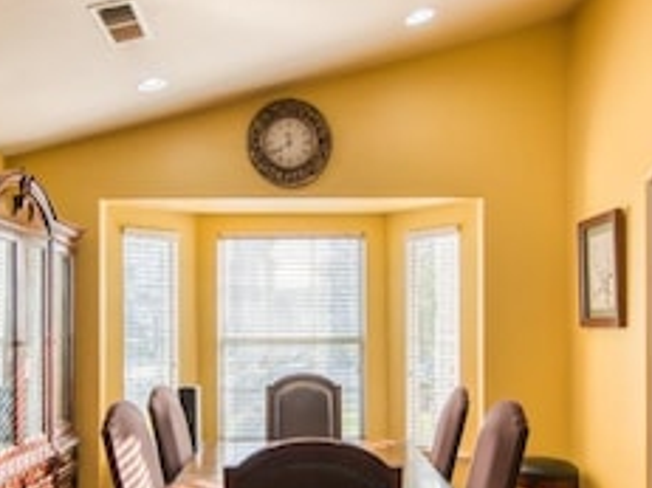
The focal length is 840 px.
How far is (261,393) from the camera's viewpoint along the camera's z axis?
19.6 feet

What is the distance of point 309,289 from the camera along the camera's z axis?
20.0 feet

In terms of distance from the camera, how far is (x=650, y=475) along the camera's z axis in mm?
3983

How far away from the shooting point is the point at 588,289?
4.87 metres

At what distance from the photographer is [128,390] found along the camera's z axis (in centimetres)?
537

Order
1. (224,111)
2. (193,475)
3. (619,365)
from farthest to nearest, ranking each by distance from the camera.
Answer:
(224,111), (619,365), (193,475)

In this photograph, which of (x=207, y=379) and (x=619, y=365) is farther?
(x=207, y=379)

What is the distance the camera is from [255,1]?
380 cm

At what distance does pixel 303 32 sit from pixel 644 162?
5.81 feet

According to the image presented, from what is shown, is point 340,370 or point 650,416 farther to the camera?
point 340,370

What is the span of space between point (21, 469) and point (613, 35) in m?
3.75

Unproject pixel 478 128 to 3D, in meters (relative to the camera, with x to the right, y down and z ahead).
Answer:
(0.91, -0.67, 5.35)

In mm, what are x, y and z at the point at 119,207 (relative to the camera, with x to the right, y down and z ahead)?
(-1335, -214, 5428)

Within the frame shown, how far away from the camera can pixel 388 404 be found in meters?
6.00

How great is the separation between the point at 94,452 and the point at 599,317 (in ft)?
10.1

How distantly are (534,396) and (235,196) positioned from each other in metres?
2.22

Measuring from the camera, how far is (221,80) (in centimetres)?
479

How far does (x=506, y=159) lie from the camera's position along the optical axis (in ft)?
17.5

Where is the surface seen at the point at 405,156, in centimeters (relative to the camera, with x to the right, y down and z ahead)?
(47, -50, 531)

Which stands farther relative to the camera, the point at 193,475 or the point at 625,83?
the point at 625,83

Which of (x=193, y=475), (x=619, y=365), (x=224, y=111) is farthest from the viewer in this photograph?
(x=224, y=111)

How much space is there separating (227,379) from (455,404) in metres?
2.27

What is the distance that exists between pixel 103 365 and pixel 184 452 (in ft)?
4.21
